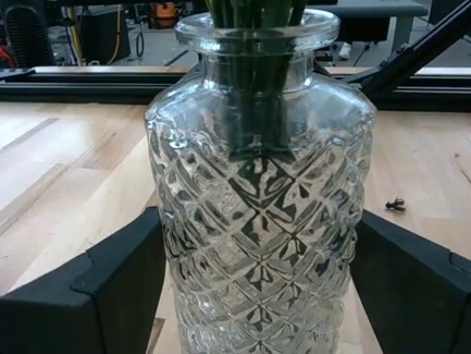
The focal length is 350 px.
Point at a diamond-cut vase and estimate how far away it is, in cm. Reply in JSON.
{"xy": [261, 199], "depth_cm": 7.4}
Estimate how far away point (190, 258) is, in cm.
8.6
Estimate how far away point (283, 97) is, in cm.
7.3
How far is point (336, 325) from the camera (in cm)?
10.0
